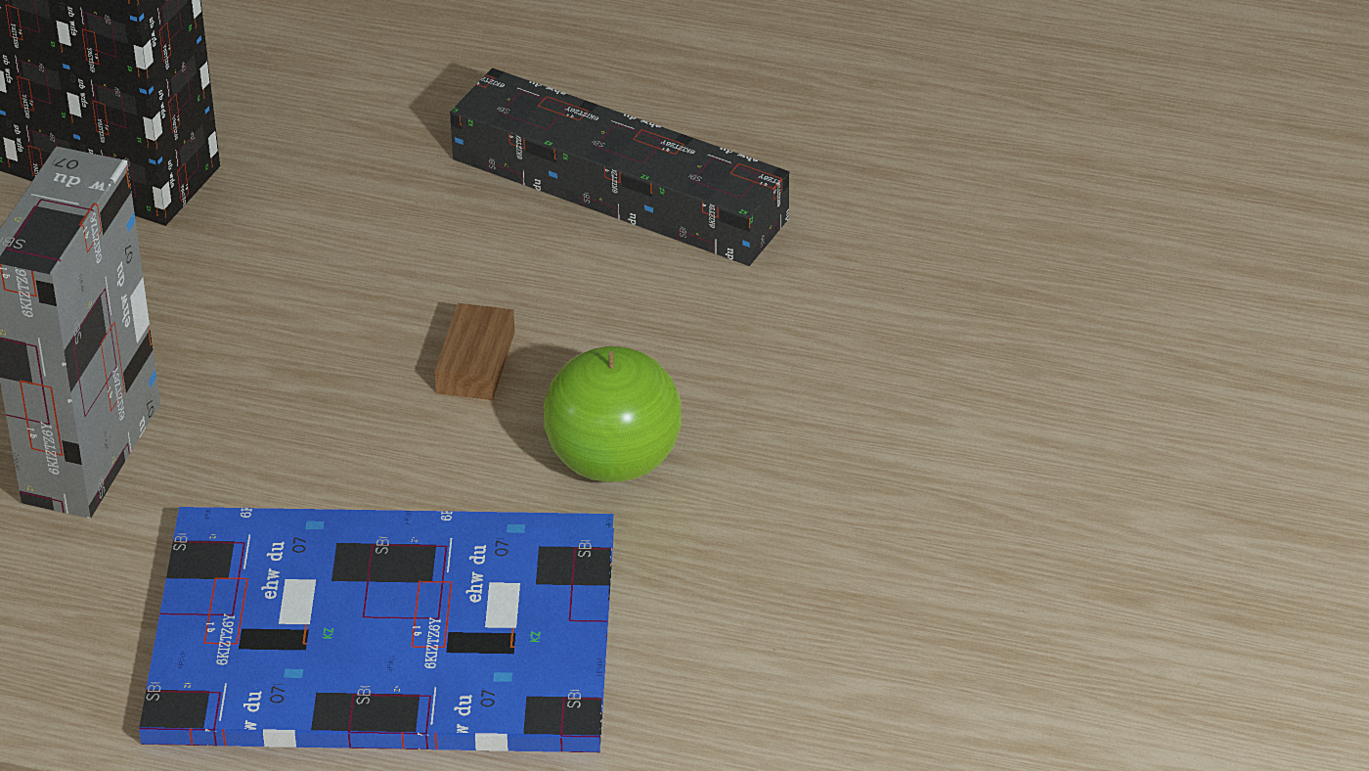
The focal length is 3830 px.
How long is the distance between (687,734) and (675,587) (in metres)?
0.102

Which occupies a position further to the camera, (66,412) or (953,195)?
(953,195)

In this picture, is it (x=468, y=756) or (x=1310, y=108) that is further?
(x=1310, y=108)

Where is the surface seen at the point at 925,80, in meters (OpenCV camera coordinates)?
(0.144, -0.182, 2.286)

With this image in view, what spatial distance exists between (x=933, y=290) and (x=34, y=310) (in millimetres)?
517

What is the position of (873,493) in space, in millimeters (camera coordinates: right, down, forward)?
(100, 57, 2028)

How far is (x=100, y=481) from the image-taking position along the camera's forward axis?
2020 mm

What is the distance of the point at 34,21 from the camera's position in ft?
6.994

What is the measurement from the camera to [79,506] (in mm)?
2014

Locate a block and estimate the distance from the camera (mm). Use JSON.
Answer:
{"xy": [474, 351], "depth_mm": 2088}

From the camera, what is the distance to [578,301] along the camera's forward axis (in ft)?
7.029

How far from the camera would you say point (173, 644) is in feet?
6.351

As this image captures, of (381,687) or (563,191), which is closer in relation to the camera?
(381,687)

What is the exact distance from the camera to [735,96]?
2276 millimetres

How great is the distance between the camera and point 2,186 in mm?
2220

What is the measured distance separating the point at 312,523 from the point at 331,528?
11mm

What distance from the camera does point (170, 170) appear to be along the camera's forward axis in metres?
2.177

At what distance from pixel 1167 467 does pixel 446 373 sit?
0.391 meters
